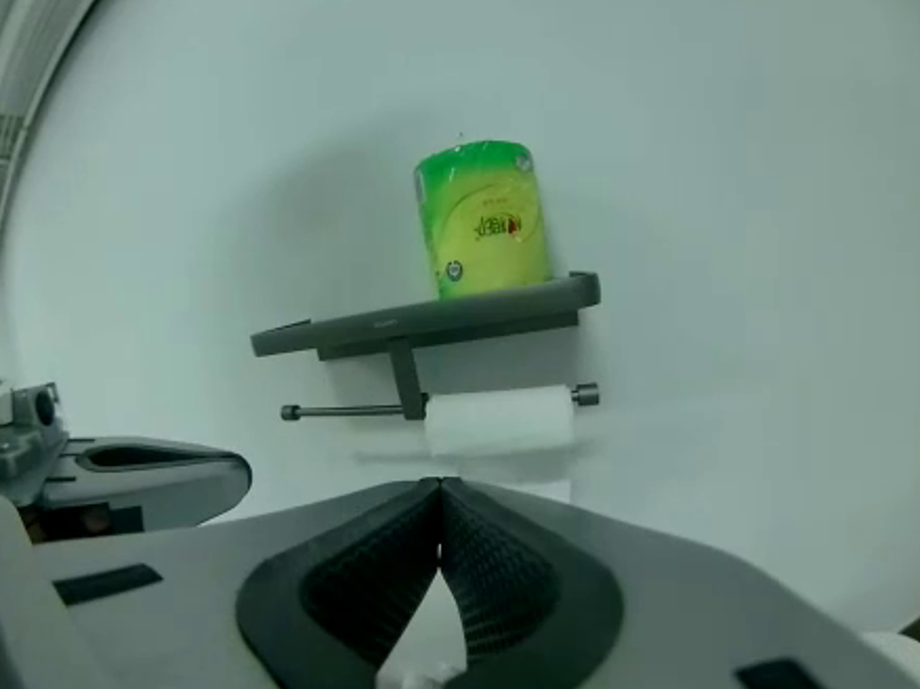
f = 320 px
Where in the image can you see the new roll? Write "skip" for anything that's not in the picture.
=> x=488, y=221
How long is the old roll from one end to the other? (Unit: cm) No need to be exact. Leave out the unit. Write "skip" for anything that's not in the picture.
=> 11
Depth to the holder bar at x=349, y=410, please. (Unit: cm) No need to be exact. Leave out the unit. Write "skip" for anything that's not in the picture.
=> 27
